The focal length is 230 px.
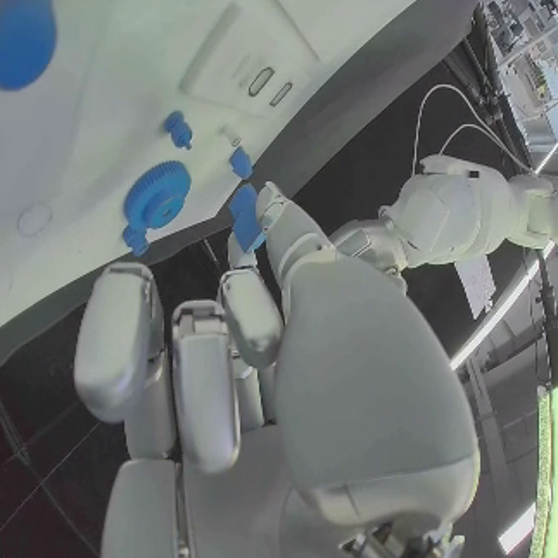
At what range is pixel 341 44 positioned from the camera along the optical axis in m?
0.16

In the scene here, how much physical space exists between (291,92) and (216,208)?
0.19m

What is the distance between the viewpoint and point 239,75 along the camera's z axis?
131 mm

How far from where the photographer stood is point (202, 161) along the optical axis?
20.5cm

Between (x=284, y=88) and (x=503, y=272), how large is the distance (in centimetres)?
139.0

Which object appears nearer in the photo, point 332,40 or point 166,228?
point 332,40

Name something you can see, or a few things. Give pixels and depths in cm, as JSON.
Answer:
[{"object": "blue gear", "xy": [158, 194], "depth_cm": 16.5}]

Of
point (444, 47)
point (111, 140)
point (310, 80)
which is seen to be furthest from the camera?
point (444, 47)

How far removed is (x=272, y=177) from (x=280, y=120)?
0.17 metres

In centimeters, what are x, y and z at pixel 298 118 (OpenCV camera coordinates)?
(2.1, -16.4, 26.9)

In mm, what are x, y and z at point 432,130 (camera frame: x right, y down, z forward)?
(419, -338, 508)

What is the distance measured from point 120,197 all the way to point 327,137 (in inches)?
15.73

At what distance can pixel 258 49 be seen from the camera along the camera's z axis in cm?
12.2

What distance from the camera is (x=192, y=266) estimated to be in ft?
2.77

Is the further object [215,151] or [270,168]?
[270,168]

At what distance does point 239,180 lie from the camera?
312 millimetres

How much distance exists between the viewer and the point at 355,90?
0.30 m

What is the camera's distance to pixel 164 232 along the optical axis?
0.27m
